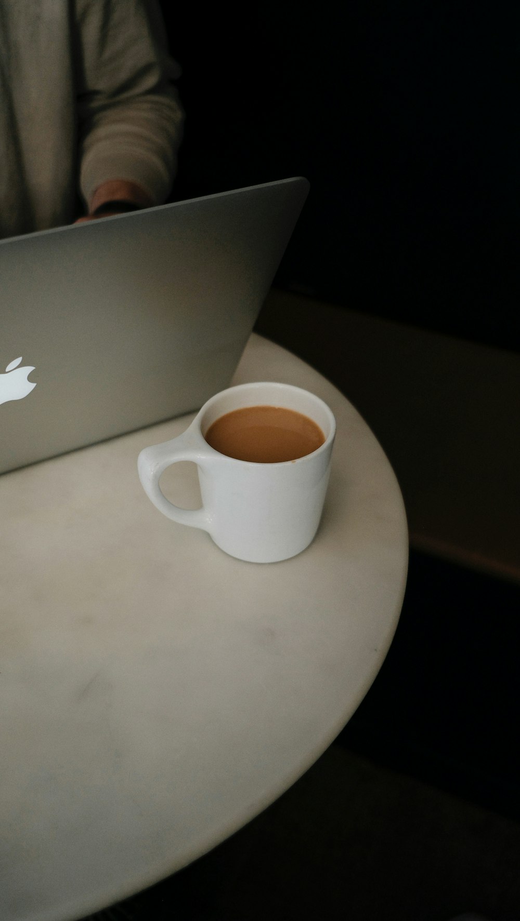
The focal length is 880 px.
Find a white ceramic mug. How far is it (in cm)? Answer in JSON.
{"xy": [248, 485], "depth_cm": 53.0}
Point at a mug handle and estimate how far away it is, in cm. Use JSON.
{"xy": [165, 459], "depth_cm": 53.6}
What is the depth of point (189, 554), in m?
0.599
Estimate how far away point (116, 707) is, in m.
0.512
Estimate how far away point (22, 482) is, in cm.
64.7
